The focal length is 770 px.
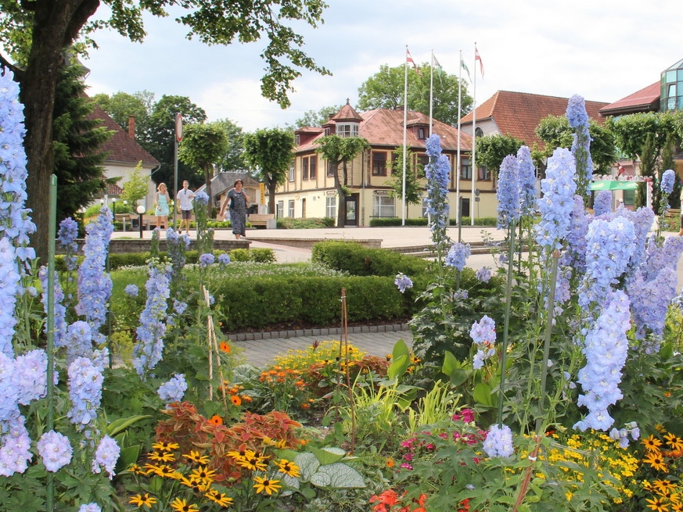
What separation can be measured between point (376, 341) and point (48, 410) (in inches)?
266

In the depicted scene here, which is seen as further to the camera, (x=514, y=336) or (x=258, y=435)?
(x=514, y=336)

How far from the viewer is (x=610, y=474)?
2849 millimetres

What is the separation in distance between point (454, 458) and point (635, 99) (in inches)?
2189

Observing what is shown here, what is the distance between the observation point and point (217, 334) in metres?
4.64

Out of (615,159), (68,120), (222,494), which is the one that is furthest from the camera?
(615,159)

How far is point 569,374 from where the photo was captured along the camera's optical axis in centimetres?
296

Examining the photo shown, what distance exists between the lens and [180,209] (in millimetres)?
21320

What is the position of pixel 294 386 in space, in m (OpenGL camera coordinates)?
(-0.28, -0.81, -4.78)

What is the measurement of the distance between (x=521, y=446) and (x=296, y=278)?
24.6 feet

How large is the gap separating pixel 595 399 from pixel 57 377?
7.24ft

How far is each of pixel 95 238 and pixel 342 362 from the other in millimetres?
1932

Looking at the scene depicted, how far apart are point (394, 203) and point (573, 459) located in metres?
53.1

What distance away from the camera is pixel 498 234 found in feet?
86.0

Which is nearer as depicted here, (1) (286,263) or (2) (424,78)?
(1) (286,263)

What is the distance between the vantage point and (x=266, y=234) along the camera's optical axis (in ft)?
94.9

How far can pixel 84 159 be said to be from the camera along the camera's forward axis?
21.6 metres

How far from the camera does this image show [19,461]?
2.39 meters

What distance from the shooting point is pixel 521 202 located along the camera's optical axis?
446 cm

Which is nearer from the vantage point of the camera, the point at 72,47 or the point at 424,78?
the point at 72,47

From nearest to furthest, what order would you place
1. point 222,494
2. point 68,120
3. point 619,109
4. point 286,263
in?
point 222,494, point 286,263, point 68,120, point 619,109

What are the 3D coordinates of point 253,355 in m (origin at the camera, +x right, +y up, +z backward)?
(-0.91, -1.04, -8.19)

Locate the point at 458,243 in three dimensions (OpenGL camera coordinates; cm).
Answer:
(88, 9, -569)
